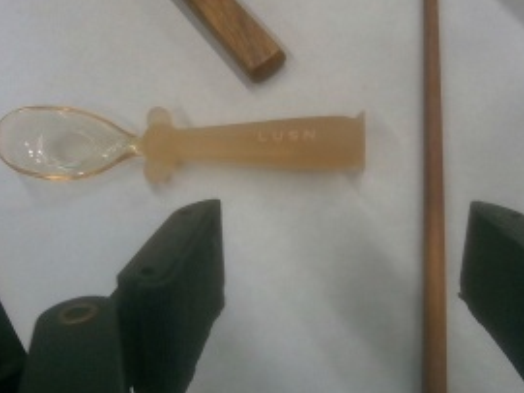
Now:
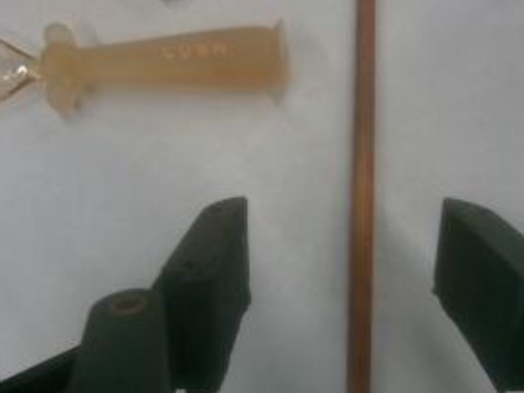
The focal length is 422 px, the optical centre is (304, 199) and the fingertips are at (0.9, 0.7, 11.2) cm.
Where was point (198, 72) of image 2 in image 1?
[281, 153]
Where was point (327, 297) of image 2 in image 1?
[402, 346]
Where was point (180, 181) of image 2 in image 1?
[260, 250]
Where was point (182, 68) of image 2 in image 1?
[267, 150]
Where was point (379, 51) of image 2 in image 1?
[446, 139]
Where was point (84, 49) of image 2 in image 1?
[180, 130]
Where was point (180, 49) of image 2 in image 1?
[273, 134]
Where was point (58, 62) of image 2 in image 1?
[157, 141]
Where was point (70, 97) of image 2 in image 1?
[163, 172]
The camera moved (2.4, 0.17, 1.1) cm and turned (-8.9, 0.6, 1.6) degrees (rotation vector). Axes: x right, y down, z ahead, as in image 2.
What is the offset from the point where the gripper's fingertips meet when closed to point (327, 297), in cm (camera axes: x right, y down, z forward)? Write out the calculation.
Same point in image 1: (402, 346)
Lens distortion: small
Corrected for the turn = (402, 346) rotated by (8.9, -0.6, -1.6) degrees = (397, 273)
Parallax in x = 397 - 327 = 70 px
Pixels from centre = 397 - 304 = 93 px
Depth = (focal length × move right - pixels from centre × move ahead) / parallax = (422 × 2.4 - 93 × 1.1) / 70 = (1012.8 - 102.3) / 70 = 910.5 / 70 = 13.0 cm
Right of the camera = (x - centre x) × depth / focal length = (327 - 304) × 13.0 / 422 = 0.7 cm
Down from the camera = (y - centre y) × depth / focal length = (297 - 199) × 13.0 / 422 = 3.0 cm
From the fingertips = (right, down, depth) - fingertips = (0.7, 3.0, 13.0) - (0.9, 0.7, 11.2) = (-0.2, 2.3, 1.8) cm
Between the fingers? no
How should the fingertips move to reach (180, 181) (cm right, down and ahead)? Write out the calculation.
Same point in image 1: (260, 250)
Lens distortion: small
Corrected for the turn = (260, 250) rotated by (8.9, -0.6, -1.6) degrees = (256, 185)
Parallax in x = 256 - 180 = 76 px
Pixels from centre = 256 - 304 = -48 px
Depth = (focal length × move right - pixels from centre × move ahead) / parallax = (422 × 2.4 - (-48) × 1.1) / 76 = (1012.8 - (-52.8)) / 76 = 1065.6 / 76 = 14.0 cm
Right of the camera = (x - centre x) × depth / focal length = (180 - 304) × 14.0 / 422 = -4.1 cm
Down from the camera = (y - centre y) × depth / focal length = (181 - 199) × 14.0 / 422 = -0.6 cm
From the fingertips = (right, down, depth) - fingertips = (-4.1, -0.6, 14.0) - (0.9, 0.7, 11.2) = (-5.0, -1.3, 2.8) cm
Between the fingers? no
